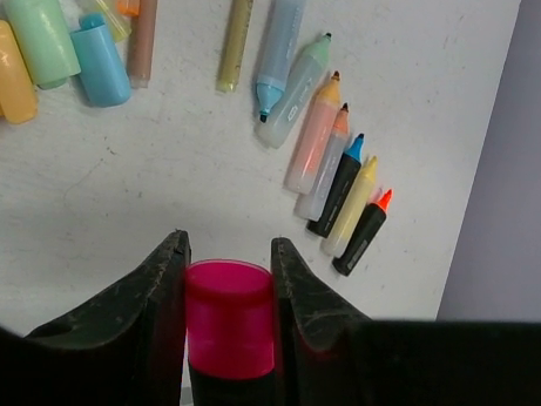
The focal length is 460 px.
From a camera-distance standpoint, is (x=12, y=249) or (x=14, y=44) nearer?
(x=14, y=44)

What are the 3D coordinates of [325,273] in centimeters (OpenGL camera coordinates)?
(5.2, -6.7, -44.0)

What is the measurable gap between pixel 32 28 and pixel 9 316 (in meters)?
0.147

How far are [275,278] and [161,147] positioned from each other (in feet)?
0.637

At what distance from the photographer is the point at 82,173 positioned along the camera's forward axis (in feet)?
0.815

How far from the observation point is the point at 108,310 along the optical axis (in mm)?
85

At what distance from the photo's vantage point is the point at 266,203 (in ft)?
1.183

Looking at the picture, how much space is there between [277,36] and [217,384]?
0.810ft

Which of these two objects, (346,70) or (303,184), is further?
(346,70)

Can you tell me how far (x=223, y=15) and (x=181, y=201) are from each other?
0.404 ft

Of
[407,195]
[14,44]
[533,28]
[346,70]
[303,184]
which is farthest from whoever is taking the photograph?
[533,28]

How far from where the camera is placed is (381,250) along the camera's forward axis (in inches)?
20.03

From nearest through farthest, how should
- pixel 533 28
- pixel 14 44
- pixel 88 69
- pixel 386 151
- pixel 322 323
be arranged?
pixel 322 323
pixel 14 44
pixel 88 69
pixel 386 151
pixel 533 28

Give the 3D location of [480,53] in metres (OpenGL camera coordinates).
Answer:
(0.265, 0.189, -0.587)

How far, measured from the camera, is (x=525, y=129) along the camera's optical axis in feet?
2.224

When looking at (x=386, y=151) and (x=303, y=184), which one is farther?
(x=386, y=151)

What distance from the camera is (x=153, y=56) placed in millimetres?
264

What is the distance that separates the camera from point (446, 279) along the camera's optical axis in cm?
66.2

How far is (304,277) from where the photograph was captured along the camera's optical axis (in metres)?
0.106

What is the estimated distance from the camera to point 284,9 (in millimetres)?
317

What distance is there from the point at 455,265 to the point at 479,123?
217 millimetres

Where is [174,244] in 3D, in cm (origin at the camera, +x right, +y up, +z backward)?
(-2.8, -1.2, -13.3)

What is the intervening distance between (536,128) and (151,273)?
0.705 meters
